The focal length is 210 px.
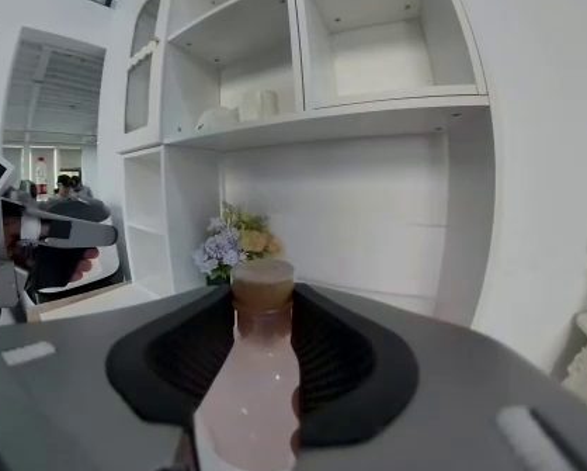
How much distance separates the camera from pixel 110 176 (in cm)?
106.5

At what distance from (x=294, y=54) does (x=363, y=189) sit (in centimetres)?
36.9

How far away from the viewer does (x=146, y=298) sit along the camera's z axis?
63.5cm

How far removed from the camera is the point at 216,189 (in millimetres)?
687

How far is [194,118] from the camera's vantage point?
538mm

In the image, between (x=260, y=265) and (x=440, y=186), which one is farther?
(x=440, y=186)

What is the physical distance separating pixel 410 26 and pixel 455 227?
51.3 cm

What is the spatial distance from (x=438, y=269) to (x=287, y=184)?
48.2 centimetres

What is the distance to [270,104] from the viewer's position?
1.377ft

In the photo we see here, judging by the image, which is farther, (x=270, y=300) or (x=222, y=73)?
(x=222, y=73)

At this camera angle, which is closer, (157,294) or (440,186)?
(440,186)

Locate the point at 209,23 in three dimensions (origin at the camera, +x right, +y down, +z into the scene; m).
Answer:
(-0.203, -0.525, 0.339)

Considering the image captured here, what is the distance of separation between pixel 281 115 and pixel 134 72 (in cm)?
60.7

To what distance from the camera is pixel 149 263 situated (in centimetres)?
73.8

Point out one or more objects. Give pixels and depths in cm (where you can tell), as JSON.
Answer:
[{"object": "tan cap", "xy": [260, 284], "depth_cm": 10.1}, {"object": "small container", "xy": [252, 392]}]

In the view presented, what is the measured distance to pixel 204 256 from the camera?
0.54 meters

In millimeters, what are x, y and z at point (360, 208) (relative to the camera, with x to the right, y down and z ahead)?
(180, -67, 562)

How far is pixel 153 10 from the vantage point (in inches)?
13.75
